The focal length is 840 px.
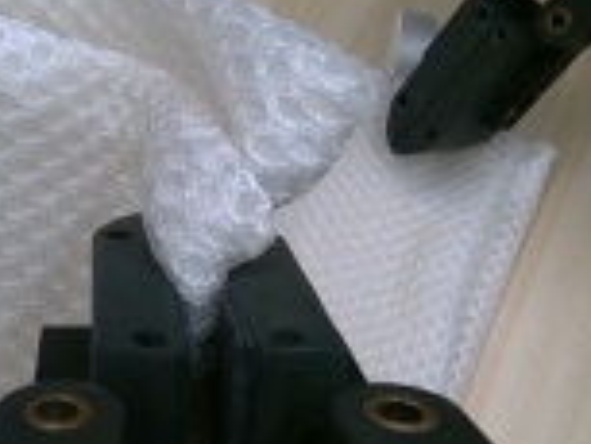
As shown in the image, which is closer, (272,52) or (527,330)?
(272,52)

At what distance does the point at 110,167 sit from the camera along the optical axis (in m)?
0.11

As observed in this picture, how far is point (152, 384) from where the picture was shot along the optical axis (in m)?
0.08

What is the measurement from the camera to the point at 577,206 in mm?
232

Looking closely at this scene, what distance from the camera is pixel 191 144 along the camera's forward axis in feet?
0.32

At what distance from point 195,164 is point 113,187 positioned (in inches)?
0.68

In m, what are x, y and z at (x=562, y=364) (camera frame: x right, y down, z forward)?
(0.060, 0.034, 0.210)

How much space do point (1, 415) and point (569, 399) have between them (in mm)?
164

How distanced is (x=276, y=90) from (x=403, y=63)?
140 millimetres

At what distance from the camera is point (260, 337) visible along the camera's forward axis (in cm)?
8.3

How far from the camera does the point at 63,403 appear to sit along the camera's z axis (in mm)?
73

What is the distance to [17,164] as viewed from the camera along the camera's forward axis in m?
0.10

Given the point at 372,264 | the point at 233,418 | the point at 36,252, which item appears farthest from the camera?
the point at 372,264

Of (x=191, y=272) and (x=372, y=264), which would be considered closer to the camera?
(x=191, y=272)

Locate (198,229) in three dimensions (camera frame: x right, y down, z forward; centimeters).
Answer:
(-1.1, 0.1, 9.5)

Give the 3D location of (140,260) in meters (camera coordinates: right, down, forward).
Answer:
(-0.018, 0.005, 0.098)

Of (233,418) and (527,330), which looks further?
(527,330)

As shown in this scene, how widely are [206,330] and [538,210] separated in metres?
0.15

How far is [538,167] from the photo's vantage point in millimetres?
231

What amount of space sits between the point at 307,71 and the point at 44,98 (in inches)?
1.24

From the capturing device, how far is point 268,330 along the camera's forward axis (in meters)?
0.09

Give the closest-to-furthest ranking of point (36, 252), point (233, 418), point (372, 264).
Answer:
point (233, 418) < point (36, 252) < point (372, 264)

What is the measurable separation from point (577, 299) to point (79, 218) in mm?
146
